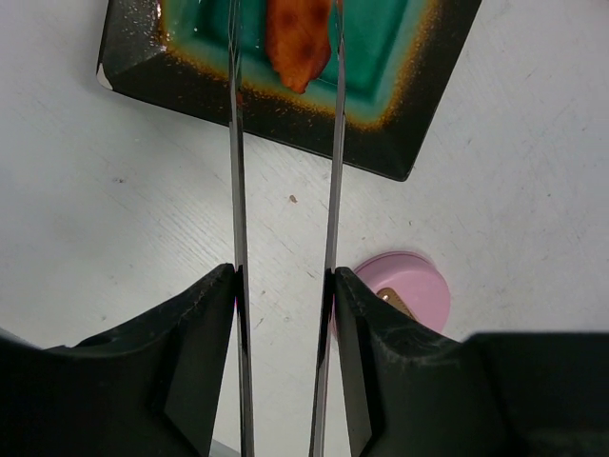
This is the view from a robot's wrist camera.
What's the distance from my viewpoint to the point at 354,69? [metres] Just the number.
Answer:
0.25
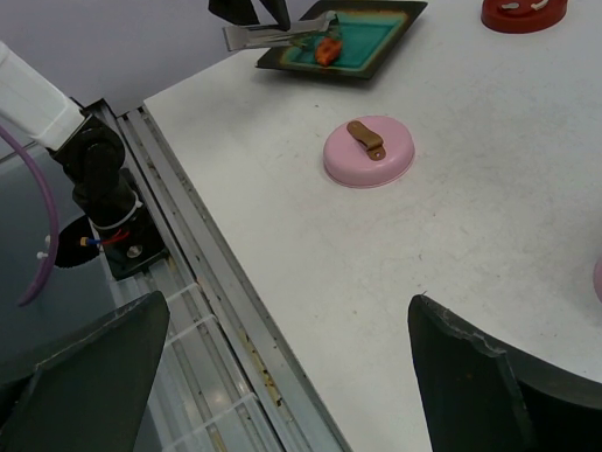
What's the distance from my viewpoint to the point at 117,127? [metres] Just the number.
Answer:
0.78
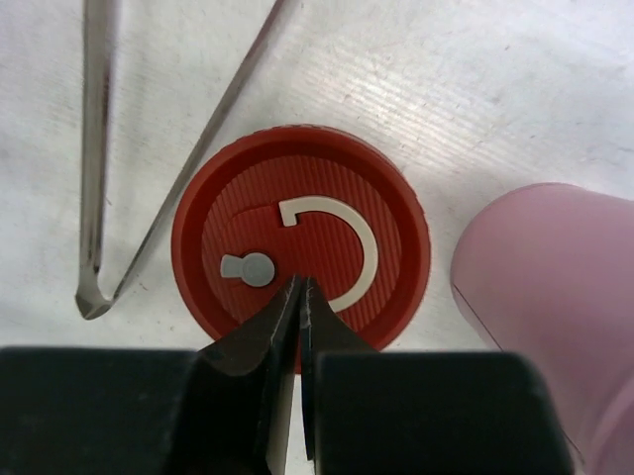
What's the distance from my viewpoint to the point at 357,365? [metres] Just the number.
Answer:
0.03
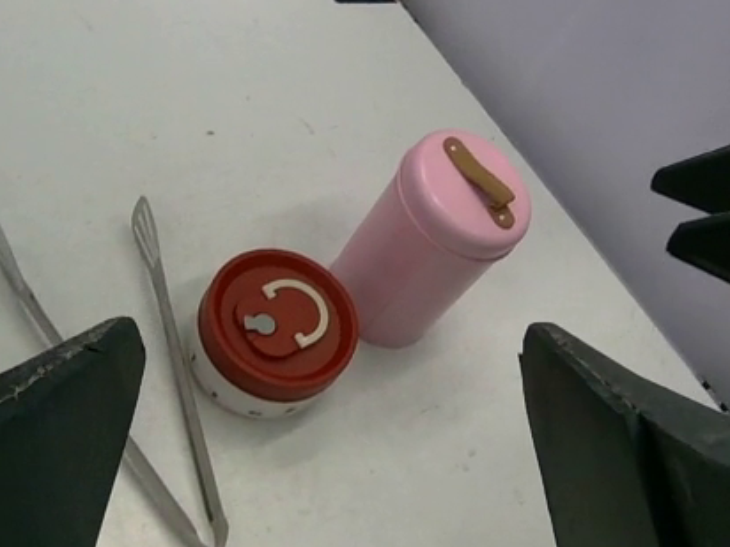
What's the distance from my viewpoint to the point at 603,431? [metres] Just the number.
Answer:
0.10
